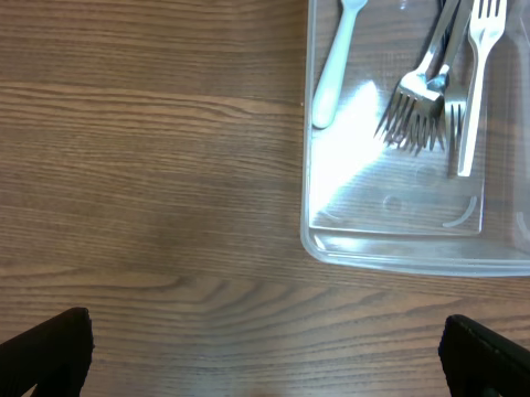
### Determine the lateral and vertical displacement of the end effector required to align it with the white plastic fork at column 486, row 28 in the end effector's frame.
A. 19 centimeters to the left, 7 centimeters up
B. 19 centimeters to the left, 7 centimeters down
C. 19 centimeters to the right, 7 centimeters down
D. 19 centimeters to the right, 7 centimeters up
D.

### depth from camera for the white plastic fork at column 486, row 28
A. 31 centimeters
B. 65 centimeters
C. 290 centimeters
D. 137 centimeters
A.

